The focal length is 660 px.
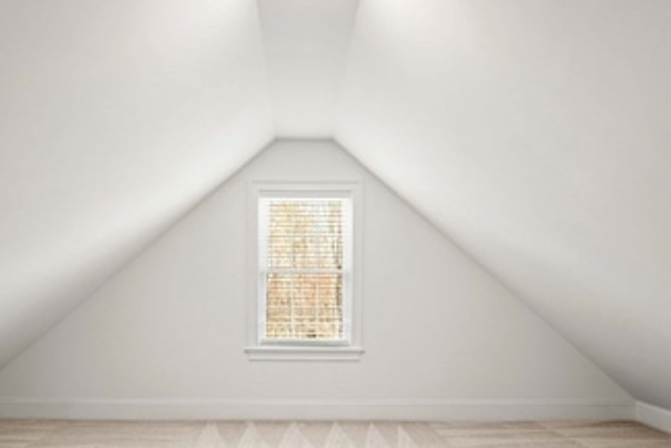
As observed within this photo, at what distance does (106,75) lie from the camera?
2.76 m

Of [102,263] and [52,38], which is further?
[102,263]

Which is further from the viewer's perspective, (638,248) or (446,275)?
(446,275)

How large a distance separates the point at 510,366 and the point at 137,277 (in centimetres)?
332

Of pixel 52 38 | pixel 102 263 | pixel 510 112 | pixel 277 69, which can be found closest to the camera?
pixel 52 38

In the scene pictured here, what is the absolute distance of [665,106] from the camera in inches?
89.0

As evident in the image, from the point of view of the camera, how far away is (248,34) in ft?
11.4

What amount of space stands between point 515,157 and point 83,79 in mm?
2045

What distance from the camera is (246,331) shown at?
219 inches

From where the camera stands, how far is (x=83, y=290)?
5175 millimetres

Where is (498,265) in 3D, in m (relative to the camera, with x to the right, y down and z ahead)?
(1.27, 0.34, 5.24)

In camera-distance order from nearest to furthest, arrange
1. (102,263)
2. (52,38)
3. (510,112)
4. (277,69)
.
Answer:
(52,38)
(510,112)
(277,69)
(102,263)

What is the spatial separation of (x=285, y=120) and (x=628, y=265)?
2873 millimetres

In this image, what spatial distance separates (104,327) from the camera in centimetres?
551

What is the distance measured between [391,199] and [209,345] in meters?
2.03

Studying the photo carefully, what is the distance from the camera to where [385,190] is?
5.83 m

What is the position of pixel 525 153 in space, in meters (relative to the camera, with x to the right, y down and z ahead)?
(0.91, -0.32, 3.27)

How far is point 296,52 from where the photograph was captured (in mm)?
3904

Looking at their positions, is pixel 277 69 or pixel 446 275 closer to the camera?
pixel 277 69

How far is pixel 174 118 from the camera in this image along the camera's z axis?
3.69 m

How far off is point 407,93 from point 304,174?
7.27 feet

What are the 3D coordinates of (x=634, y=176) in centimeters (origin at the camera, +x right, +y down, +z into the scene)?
(118, -18, 272)

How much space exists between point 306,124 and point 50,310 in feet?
8.20
